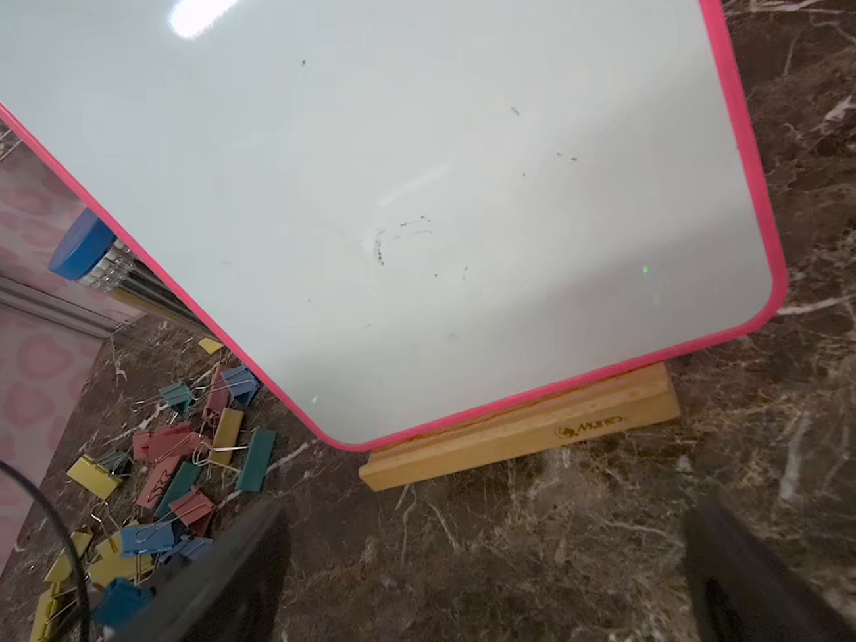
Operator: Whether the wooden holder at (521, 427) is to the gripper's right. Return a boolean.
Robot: true
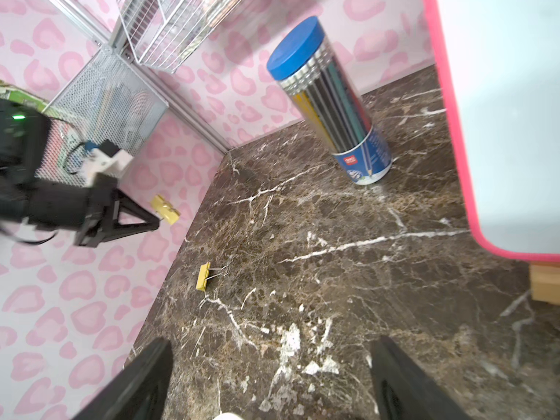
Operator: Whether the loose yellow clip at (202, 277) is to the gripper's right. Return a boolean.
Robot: false
